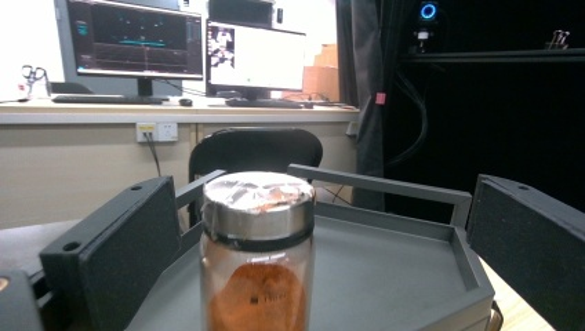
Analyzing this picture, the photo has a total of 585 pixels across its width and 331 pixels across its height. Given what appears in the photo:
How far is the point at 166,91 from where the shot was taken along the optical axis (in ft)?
5.979

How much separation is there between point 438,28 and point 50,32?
2.931 metres

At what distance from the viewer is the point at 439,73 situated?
1422 millimetres

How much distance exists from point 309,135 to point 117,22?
118.9cm

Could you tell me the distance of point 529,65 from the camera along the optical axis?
1.093 metres

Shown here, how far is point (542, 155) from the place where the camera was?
1114mm

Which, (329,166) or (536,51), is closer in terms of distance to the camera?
(536,51)

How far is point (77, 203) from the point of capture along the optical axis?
1.316 meters

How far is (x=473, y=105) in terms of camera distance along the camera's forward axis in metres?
1.306

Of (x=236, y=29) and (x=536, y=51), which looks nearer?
(x=536, y=51)

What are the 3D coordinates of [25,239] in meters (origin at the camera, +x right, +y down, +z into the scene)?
(-1.128, 0.314, 1.260)

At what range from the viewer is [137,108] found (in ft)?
4.401

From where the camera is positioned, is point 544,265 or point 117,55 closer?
point 544,265

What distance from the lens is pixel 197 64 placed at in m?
1.689

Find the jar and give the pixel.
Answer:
(255, 254)

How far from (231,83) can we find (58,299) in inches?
70.52

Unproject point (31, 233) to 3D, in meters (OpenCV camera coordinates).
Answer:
(-1.112, 0.293, 1.268)

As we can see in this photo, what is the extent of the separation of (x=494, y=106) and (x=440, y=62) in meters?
0.307
